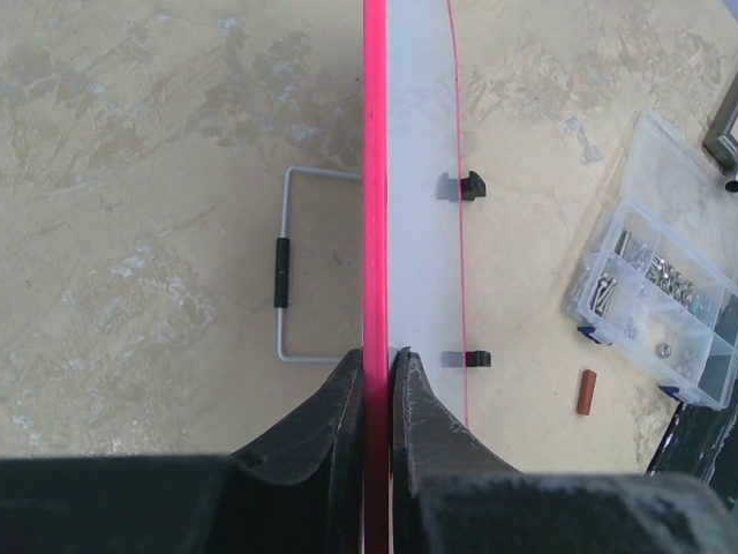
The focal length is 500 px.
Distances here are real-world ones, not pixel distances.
Compute the norm of the vector from point [157, 407] to point [408, 438].
0.312m
Check the photo: how much farther is point [221, 366] than point [397, 294]?
0.228m
How far back from the lens is point [103, 423]?
0.340m
Find the distance between point [292, 150] and the camera.
0.406m
Straight-line distance, point [397, 294] to point [698, 459]?
0.518m
How far off is point [698, 459] from whoever took this picture?
0.485m
